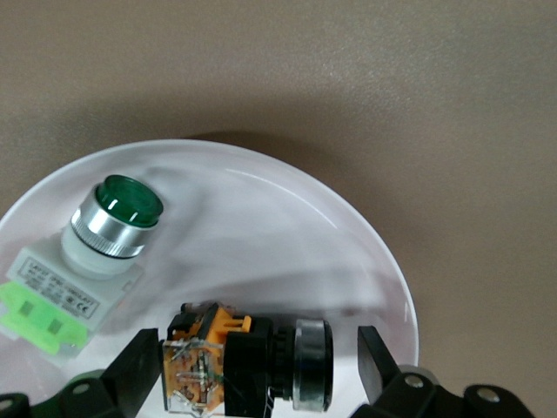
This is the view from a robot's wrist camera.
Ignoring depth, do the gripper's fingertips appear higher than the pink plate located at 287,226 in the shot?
No.
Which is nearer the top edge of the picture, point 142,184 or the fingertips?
Point 142,184 is closer to the top edge than the fingertips.
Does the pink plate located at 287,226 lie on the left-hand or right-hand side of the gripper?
Right, no doubt.
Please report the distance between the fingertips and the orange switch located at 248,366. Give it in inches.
1.4 inches from the fingertips.
